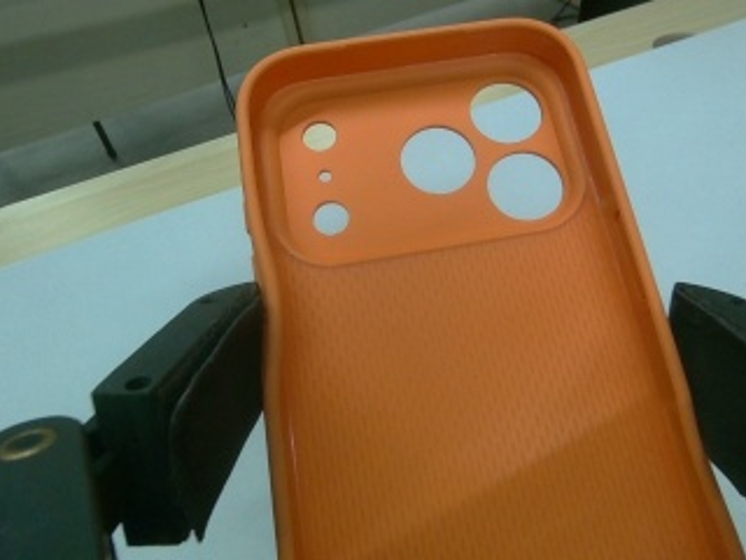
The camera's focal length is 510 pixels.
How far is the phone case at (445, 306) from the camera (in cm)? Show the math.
Actual span ≈ 6.5 cm
Edge pixels: (270, 323), (653, 286)
Span in pixels = sqrt((653 - 270)^2 + (323 - 286)^2) = 385 px
Depth = focal length * actual span / span in pixels = 510 * 6.5 / 385 = 8.6 cm
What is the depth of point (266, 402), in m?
0.08
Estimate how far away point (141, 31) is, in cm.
111.7
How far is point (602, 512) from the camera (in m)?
0.08
